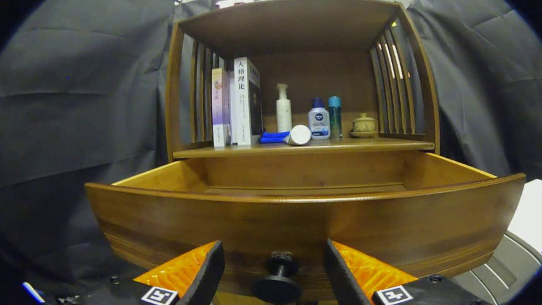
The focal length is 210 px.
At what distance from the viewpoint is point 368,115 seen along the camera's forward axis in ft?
2.126

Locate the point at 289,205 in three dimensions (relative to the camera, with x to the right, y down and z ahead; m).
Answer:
(0.012, 0.041, 0.138)

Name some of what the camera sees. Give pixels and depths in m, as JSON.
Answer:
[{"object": "white pump bottle", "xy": [283, 109], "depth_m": 0.599}, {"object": "small lidded jar", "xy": [363, 125], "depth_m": 0.571}, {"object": "countertop stand books", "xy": [236, 108], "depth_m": 0.516}, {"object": "small blue-capped bottle", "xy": [318, 119], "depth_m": 0.577}]

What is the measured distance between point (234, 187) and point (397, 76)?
534 millimetres

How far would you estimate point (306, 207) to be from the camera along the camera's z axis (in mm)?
137

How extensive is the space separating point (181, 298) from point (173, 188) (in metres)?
0.328

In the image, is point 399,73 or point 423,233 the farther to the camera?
point 399,73

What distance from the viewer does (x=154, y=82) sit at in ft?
3.002

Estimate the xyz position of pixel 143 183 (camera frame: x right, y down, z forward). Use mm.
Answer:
(-200, 52, 278)

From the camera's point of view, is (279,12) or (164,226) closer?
(164,226)

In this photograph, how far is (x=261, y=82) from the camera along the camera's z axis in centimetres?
70.9

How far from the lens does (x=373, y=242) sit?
13.3 cm

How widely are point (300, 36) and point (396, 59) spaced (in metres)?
0.299

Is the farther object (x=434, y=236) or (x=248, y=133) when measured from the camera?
(x=248, y=133)

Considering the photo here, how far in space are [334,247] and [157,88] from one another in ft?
3.684

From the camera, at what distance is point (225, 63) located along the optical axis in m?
0.693

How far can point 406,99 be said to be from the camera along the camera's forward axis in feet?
1.470

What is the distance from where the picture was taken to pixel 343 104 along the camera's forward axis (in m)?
0.664
